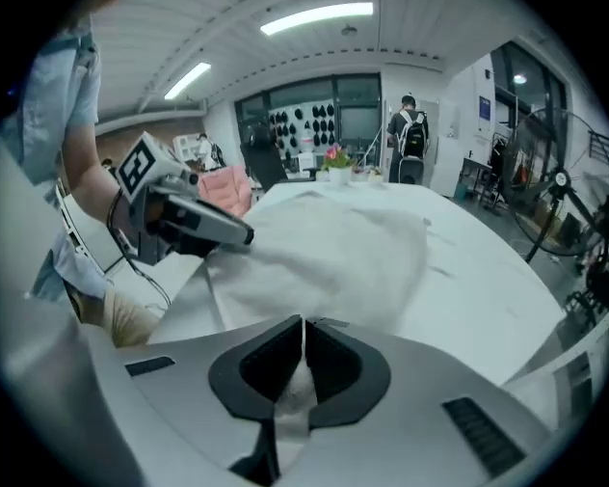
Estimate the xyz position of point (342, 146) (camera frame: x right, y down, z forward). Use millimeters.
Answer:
(832, -2142, 2818)

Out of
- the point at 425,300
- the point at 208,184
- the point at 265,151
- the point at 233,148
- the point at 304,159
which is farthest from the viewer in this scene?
the point at 233,148

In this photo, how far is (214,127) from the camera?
305.2 cm

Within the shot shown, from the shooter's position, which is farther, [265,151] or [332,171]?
[265,151]

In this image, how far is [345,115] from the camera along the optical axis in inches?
96.00

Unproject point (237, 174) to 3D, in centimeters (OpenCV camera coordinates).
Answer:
(-77.1, -80.4, 151.0)

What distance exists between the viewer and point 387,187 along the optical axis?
0.517 m

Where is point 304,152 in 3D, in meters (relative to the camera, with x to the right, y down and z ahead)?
(0.009, -1.817, 2.660)

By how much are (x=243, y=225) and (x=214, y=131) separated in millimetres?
4931

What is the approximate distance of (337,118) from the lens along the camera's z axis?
2.509 m

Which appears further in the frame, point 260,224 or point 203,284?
point 260,224

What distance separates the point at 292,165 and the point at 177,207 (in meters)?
3.818

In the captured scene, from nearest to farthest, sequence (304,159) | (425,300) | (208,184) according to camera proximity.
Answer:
(425,300)
(208,184)
(304,159)

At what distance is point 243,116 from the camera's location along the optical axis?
9.821 ft

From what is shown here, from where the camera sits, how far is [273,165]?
114.4cm

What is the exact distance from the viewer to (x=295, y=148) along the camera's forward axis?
3.197 metres

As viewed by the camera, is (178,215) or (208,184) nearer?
(178,215)

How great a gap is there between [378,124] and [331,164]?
3131 millimetres

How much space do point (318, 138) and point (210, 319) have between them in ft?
12.242

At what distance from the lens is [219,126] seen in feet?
9.901

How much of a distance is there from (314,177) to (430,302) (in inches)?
32.83

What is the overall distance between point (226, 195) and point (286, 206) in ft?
5.004

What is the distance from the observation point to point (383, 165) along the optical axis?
2.196 m
